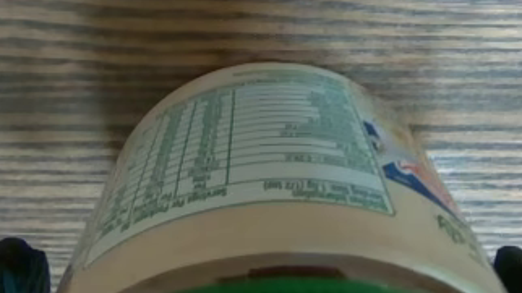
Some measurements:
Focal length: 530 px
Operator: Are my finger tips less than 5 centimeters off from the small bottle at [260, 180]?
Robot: Yes
